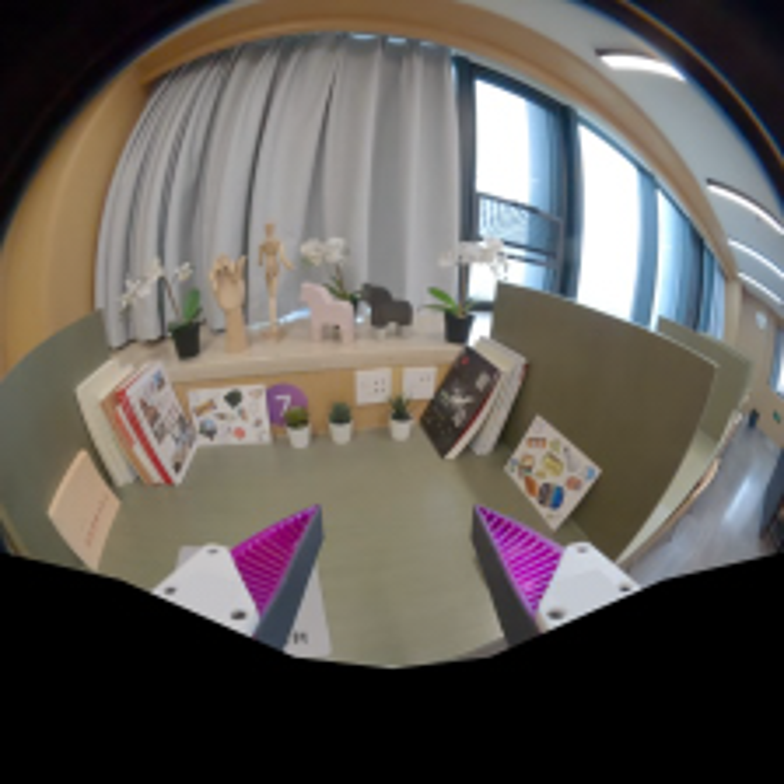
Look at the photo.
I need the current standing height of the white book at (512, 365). approximately 9.2 in
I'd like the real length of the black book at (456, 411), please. approximately 9.1 in
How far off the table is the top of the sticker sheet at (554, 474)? approximately 4.9 in
